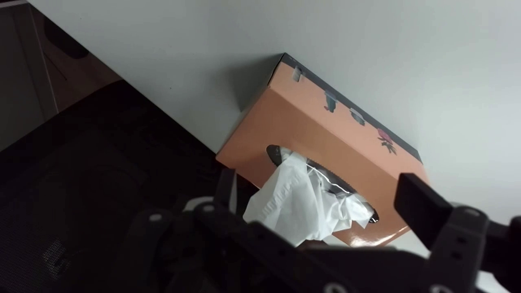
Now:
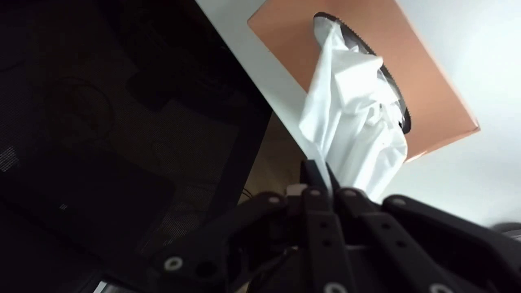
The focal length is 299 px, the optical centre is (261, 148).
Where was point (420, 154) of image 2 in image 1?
[394, 234]
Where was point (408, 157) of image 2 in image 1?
[386, 240]
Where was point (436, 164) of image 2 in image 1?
hidden
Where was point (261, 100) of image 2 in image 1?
hidden
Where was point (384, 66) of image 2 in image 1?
[337, 176]
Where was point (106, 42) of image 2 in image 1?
[116, 163]
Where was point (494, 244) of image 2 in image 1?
on the gripper
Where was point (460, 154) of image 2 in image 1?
hidden
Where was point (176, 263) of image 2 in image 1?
on the gripper
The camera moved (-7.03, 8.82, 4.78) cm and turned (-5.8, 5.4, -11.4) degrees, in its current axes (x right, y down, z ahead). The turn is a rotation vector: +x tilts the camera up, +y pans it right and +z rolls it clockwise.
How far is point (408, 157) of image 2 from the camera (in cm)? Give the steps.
Same point in image 1: (386, 240)
Lens distortion: small
Without the rotation = (386, 240) rotated by (5.8, -5.4, 11.4) degrees = (335, 224)
Parallax in x = 335 - 408 = -73 px
Pixels from centre = 335 - 261 = 74 px
Depth = (focal length · move right - pixels from centre · move ahead) / parallax = (299 · (-7.03) - 74 · 4.78) / (-73) = (-2101.97 - 353.72) / (-73) = -2455.69 / (-73) = 33.6 cm
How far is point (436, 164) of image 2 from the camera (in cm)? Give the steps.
Same point in image 1: hidden, so can't triangulate
Depth ≈ 47.5 cm
